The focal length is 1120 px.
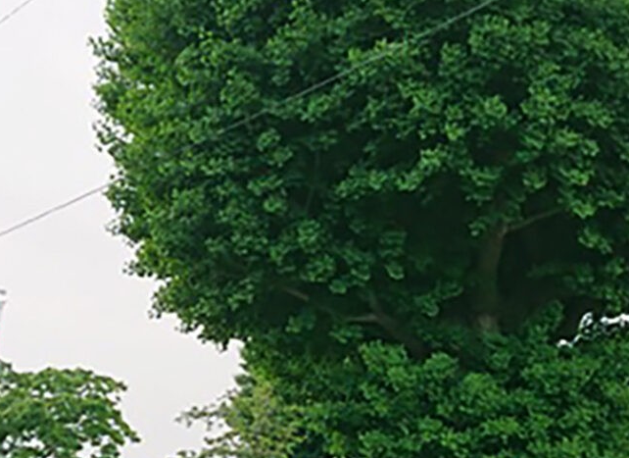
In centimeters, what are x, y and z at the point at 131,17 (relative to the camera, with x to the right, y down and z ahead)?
(-147, -171, 915)

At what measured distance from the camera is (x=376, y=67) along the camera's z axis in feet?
25.2

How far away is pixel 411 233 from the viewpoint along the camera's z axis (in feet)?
29.1

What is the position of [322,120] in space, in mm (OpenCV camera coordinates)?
(62, -792, 8151)

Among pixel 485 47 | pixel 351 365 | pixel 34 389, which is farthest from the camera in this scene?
pixel 34 389

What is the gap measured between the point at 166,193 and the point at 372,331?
6.99 feet

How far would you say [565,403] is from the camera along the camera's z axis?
27.5ft

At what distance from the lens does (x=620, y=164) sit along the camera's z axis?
26.4ft

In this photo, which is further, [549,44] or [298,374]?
[298,374]

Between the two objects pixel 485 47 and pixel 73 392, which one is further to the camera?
pixel 73 392

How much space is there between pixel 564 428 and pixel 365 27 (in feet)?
10.8

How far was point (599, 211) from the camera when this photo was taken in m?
8.43

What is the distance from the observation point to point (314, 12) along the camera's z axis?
812cm

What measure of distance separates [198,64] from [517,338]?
3.24 m

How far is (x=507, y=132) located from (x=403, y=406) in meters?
2.20

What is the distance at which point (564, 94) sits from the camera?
756cm

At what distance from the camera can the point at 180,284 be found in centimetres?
917

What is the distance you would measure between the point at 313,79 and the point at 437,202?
4.76 ft

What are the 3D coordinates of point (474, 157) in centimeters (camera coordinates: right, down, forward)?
(116, -52, 806)

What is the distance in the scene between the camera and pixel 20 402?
55.7 feet

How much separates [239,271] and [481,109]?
233cm

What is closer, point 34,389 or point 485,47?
point 485,47

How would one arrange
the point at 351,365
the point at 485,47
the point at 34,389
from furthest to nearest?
the point at 34,389, the point at 351,365, the point at 485,47
